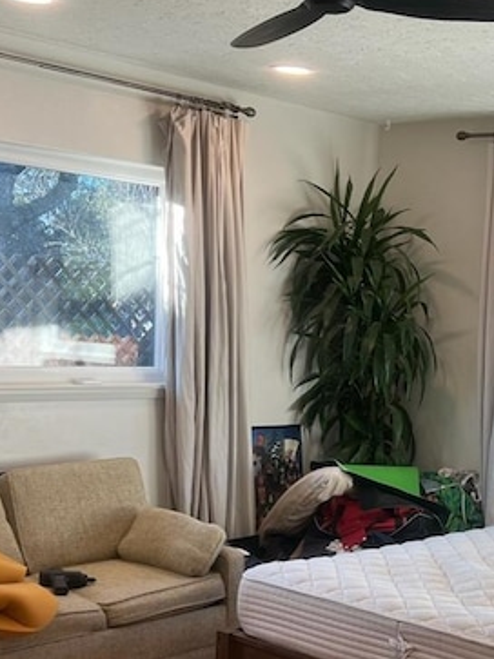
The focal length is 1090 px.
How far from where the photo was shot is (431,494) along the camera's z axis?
210 inches

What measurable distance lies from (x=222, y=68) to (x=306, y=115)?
2.94 ft

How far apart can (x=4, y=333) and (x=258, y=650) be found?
182 cm

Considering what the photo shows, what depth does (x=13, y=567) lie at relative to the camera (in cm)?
369

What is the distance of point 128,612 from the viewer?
3949mm

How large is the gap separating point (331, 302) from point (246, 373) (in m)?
0.60

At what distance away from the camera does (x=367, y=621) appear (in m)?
3.34

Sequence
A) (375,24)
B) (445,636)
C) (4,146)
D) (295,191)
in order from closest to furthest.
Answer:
(445,636) → (375,24) → (4,146) → (295,191)

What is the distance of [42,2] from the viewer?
4.10m

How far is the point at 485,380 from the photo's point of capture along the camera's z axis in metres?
5.46

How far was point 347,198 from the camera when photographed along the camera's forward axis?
579 cm

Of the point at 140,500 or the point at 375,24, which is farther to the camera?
the point at 140,500

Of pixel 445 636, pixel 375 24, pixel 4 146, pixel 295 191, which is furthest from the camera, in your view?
pixel 295 191

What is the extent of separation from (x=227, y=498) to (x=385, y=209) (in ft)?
6.17

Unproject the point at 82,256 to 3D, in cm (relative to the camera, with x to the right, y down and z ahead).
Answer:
(-71, -30, 497)

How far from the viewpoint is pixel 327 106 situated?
5.68 m

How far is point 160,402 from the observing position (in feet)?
16.8

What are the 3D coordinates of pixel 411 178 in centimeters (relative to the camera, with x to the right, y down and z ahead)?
(89, -81, 596)

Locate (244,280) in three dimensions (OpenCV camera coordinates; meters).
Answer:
(-0.01, -0.22, 5.28)

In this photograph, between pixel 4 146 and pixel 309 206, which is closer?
pixel 4 146

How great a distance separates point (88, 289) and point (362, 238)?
149 cm

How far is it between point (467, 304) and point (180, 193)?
1631 millimetres

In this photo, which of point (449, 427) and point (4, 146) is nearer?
point (4, 146)
